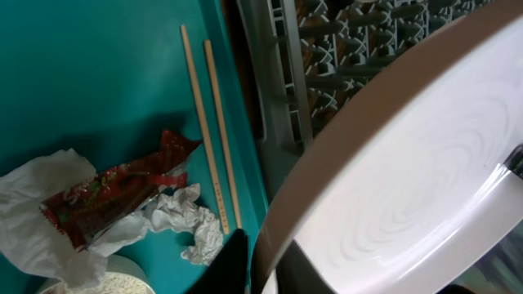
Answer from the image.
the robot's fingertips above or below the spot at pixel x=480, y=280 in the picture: above
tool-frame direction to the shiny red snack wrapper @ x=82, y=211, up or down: down
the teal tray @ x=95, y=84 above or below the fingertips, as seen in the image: above
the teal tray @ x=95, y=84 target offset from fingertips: left: 148mm, up: 20mm, forward: 163mm
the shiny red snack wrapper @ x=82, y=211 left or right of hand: left
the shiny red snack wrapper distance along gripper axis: 100mm
